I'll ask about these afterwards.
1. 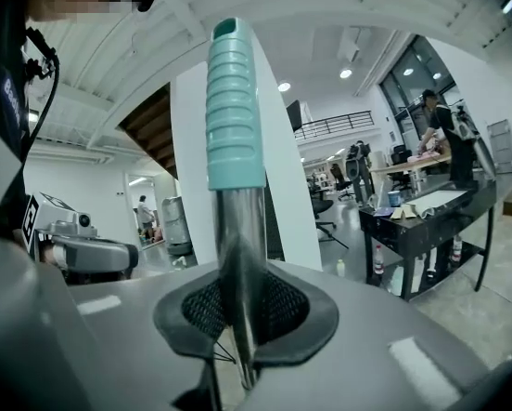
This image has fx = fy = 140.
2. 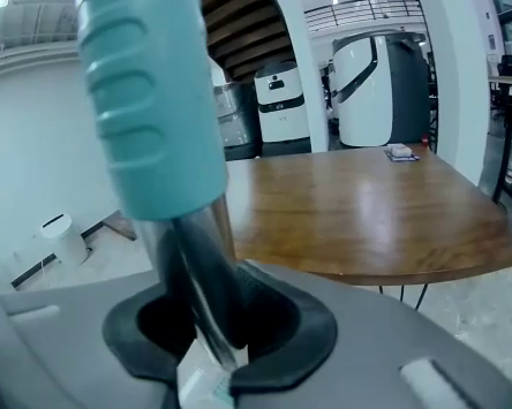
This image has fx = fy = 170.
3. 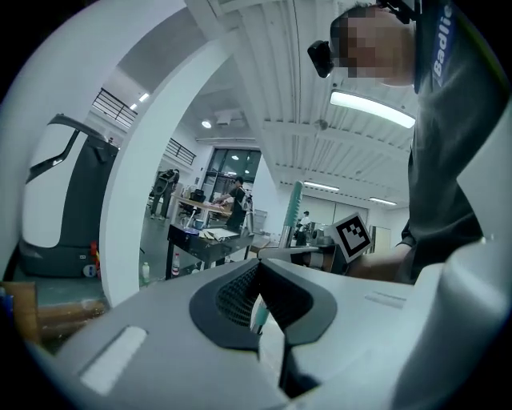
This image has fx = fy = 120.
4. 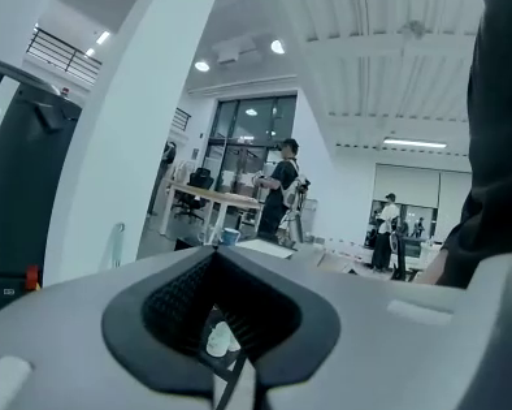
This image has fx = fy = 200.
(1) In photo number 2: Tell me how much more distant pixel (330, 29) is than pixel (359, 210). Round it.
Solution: Taking pixel (359, 210) as the reference, pixel (330, 29) is farther away by 3.5 m.
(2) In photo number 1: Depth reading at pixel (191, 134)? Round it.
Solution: The distance from the camera to pixel (191, 134) is 1.1 m.
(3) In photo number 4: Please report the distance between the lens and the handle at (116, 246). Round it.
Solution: The estimated depth of the handle at (116, 246) from the camera is 0.4 m.
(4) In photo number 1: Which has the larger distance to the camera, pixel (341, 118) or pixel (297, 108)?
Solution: Of pixel (341, 118) and pixel (297, 108), the more distant from the viewpoint is pixel (341, 118).
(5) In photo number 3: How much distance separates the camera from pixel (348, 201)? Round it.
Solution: Along the camera's viewing axis, pixel (348, 201) is 4.7 m out.
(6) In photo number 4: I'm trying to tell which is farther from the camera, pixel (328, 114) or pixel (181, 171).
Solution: Between pixel (181, 171) and pixel (328, 114), the one that lies farther from the camera is pixel (181, 171).
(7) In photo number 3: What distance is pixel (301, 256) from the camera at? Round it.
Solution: The distance from the camera to pixel (301, 256) is 0.2 m.
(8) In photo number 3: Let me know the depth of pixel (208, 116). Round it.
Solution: From the lens, pixel (208, 116) is about 5.3 m away.
